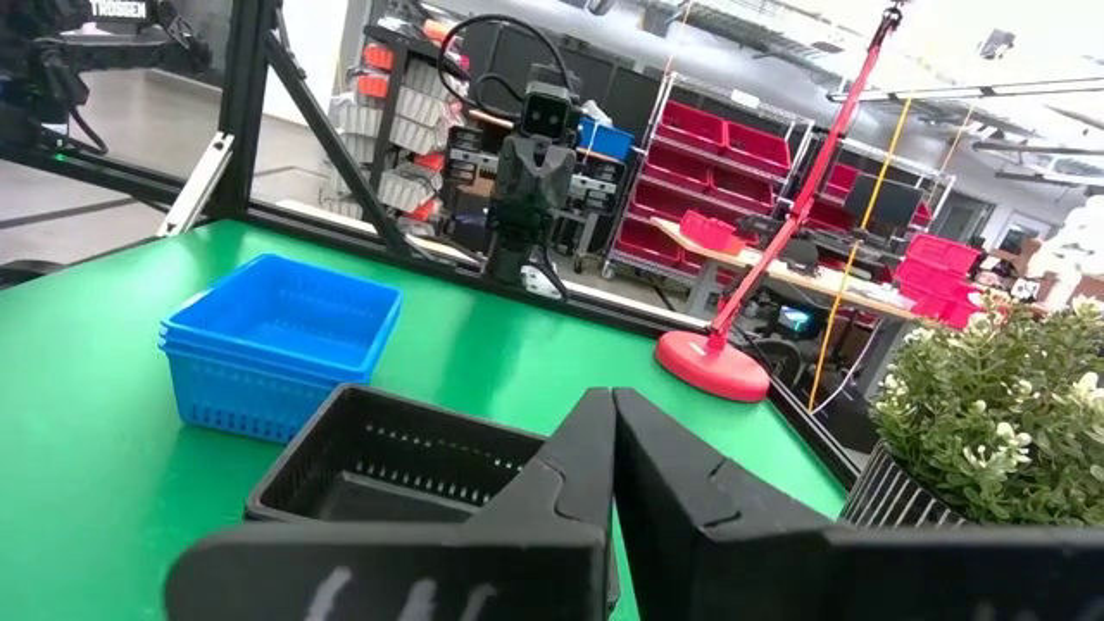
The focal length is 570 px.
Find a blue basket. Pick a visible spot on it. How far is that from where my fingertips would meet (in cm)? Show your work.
Where the fingertips would meet: at (609, 411), depth ≈ 10.9 cm
Blue basket: at (244, 321), depth ≈ 42.2 cm
Forward = object depth − fingertip depth = 42.2 − 10.9 = 31.3 cm
Right of the fingertips ≈ -24.5 cm
Down from the fingertips ≈ -1.4 cm
Total distance = √(forward² + right² + down²) = √(31.3² + (-24.5)² + (-1.4)²) = 39.8 cm
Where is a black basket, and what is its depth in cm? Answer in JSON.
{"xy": [388, 459], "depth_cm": 32.0}
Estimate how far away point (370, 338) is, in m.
0.471
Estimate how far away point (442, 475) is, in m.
0.322
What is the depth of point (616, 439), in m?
0.085
